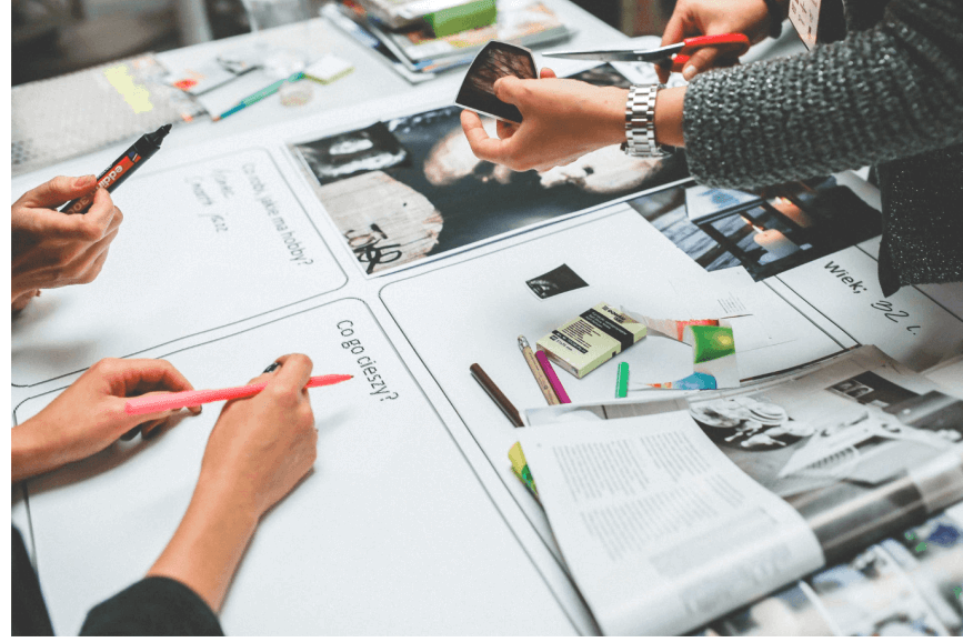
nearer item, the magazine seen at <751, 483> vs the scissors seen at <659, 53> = magazine
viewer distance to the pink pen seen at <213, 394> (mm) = 824
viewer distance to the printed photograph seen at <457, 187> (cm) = 116.0
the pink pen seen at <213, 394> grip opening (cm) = 0.9
